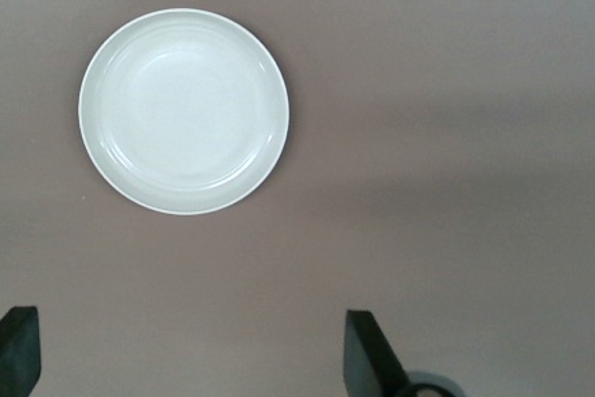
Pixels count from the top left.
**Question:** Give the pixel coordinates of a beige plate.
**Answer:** (183, 111)

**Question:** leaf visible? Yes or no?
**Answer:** no

